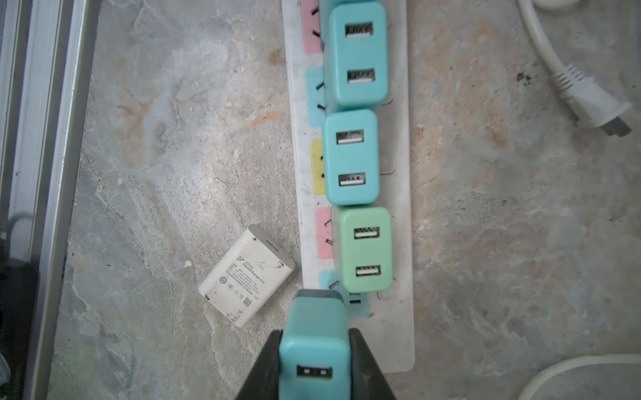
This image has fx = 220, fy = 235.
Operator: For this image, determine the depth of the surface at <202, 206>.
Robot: The camera is 0.190 meters from the surface at <202, 206>.
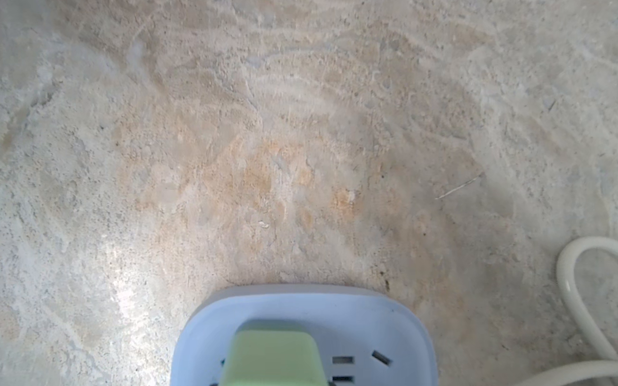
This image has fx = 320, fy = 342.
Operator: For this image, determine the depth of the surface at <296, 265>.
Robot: The camera is 0.145 meters from the surface at <296, 265>.
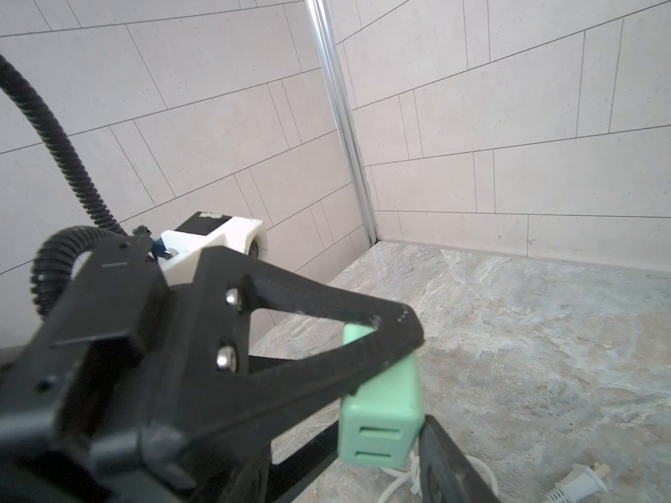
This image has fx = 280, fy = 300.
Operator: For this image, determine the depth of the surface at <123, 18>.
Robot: The camera is 0.452 meters from the surface at <123, 18>.
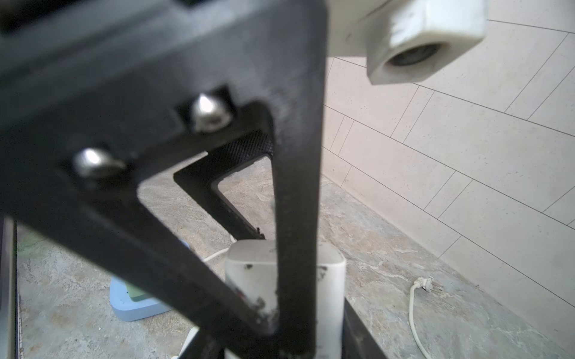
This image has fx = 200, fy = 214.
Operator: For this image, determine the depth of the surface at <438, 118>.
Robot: The camera is 0.488 meters from the surface at <438, 118>.
